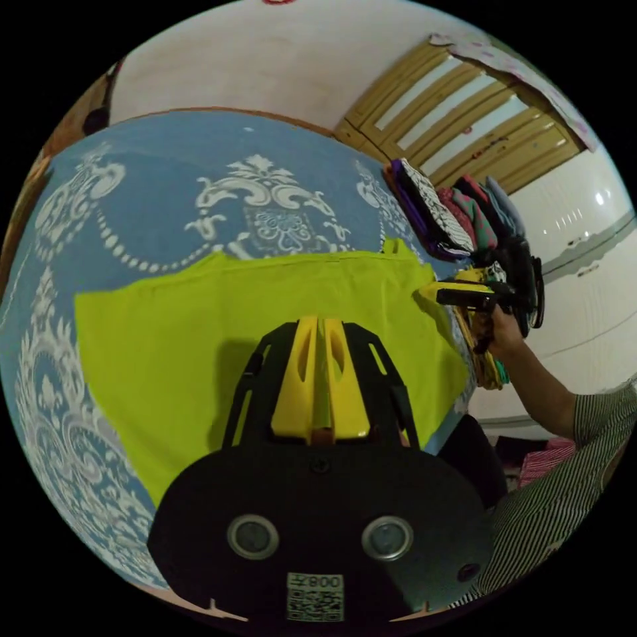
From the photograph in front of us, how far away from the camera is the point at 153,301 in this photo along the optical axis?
142mm

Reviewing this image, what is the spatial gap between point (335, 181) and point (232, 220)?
12.89 inches

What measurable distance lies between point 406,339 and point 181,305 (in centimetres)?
34.9

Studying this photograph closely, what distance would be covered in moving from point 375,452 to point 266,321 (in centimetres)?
18.9

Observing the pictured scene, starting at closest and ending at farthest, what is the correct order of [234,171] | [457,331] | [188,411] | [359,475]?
1. [359,475]
2. [188,411]
3. [234,171]
4. [457,331]

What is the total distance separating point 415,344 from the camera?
1.097ft

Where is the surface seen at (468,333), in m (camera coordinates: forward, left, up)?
(0.509, -0.509, -0.046)

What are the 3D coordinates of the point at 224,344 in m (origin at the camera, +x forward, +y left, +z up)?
(0.180, 0.098, -0.026)

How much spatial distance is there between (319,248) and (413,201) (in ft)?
1.618

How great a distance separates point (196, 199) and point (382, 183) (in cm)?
65.8

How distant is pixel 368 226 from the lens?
0.416 m

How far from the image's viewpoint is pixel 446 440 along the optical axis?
328 mm

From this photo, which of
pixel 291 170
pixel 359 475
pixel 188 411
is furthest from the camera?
pixel 291 170

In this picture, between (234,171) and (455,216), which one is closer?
(234,171)

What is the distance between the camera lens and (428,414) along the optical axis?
0.294 meters

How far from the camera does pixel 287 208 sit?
30.6cm

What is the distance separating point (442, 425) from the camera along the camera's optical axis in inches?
12.88

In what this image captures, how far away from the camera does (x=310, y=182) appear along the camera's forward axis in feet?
1.193

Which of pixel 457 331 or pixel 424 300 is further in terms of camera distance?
pixel 457 331

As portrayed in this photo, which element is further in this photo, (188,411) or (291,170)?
(291,170)

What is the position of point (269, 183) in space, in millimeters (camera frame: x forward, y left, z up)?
(301, 96, 261)

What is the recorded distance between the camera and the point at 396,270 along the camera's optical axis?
364 millimetres

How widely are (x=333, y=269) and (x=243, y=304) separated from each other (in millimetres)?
155
